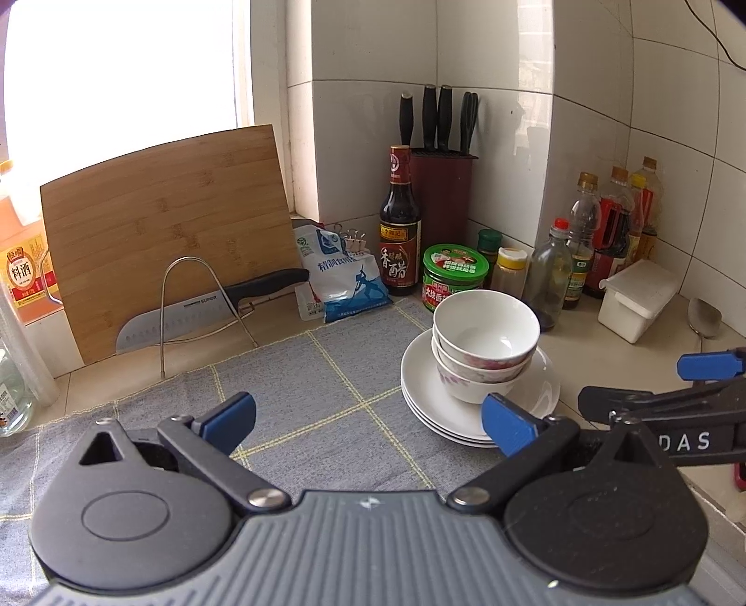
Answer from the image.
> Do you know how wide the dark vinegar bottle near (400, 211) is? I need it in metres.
The dark vinegar bottle near (400, 211): about 0.062 m.
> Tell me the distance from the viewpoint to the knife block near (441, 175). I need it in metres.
0.516 m.
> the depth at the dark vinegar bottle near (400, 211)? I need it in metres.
Its depth is about 0.513 m.
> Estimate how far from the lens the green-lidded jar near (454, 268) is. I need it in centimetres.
About 50.3 cm.
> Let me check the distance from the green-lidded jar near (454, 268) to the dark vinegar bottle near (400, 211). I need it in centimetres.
I'd say 11.9 cm.
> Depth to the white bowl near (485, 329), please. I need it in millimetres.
Somewhere near 370 mm.
